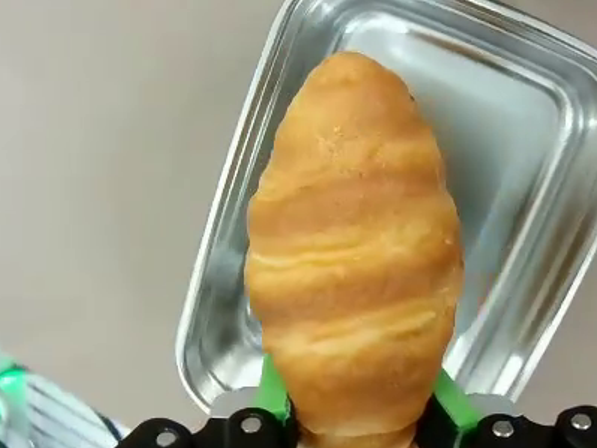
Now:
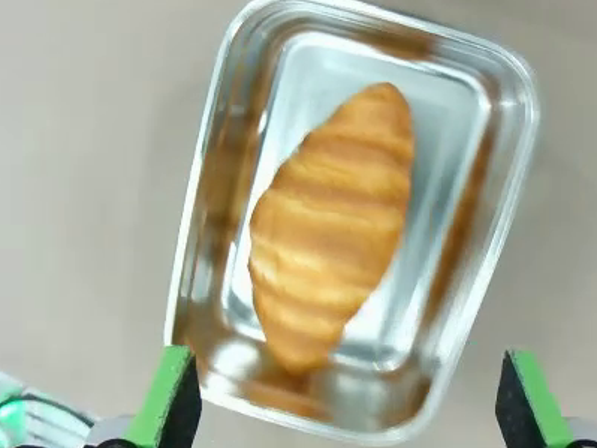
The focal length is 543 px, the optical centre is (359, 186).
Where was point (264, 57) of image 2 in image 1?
[323, 36]
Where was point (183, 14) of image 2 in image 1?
out of view
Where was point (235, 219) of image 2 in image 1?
hidden
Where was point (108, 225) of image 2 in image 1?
[129, 205]
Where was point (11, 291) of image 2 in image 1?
[18, 262]
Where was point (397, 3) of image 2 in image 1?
out of view
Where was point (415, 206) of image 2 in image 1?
[476, 224]
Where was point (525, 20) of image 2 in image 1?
out of view
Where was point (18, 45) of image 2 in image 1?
out of view
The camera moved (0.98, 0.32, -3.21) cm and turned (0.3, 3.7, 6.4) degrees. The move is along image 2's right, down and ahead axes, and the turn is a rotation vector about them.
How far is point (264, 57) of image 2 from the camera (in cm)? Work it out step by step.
Same point in image 1: (323, 36)
Lens distortion: small
Corrected for the turn = (323, 36) rotated by (-0.3, -3.7, -6.4) degrees = (271, 45)
Shift in y = 45 - 57 = -12 px
Pixels from centre = 45 - 186 = -141 px
Depth = (focal length * move down - pixels from centre * move ahead) / shift = (543 * 0.32 - (-141) * (-3.21)) / (-12) = (173.76 - 452.61) / (-12) = -278.85 / (-12) = 23.2 cm
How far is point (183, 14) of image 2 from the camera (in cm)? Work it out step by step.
Same point in image 1: out of view, so can't triangulate
Depth by eye ≈ 25.3 cm
